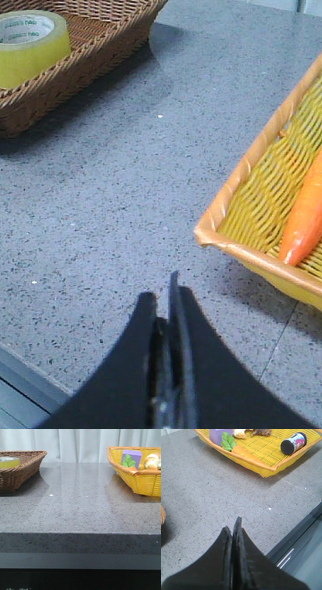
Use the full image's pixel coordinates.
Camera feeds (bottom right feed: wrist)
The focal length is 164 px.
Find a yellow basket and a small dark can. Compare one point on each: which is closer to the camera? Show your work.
Yellow basket: pixel (268, 466), depth ~ 37.2 cm
Small dark can: pixel (293, 442), depth ~ 48.1 cm
Compare the depths: 37.2 < 48.1
Closer to the camera: yellow basket
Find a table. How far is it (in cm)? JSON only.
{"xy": [211, 493], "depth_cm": 41.9}
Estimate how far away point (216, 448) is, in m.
0.468
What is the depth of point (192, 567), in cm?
6.7
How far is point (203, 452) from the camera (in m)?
0.568
